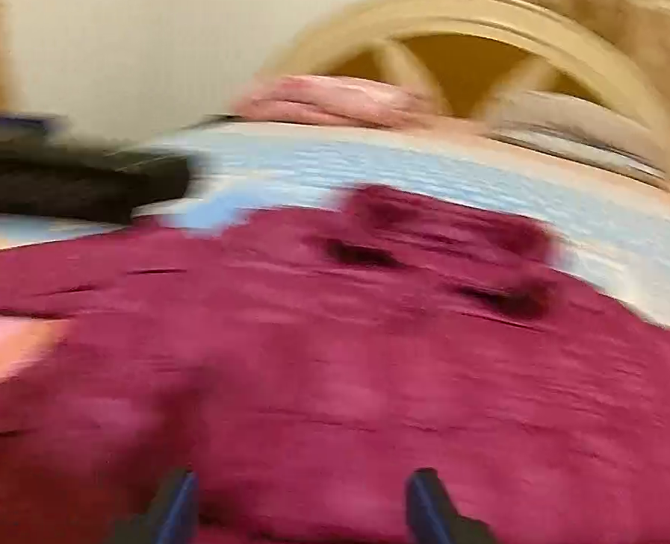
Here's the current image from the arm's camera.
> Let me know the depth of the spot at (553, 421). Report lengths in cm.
21.7 cm.
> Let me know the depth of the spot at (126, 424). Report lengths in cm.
20.2 cm.
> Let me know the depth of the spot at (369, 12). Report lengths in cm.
157.3 cm.
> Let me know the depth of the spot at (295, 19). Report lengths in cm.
174.4 cm.
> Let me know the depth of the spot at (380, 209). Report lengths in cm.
45.6 cm.
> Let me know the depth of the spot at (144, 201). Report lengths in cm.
9.9 cm.
